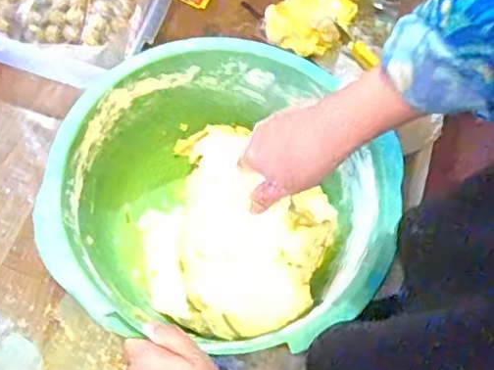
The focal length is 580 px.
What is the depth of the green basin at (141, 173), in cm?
53.4
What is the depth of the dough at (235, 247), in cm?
54.2
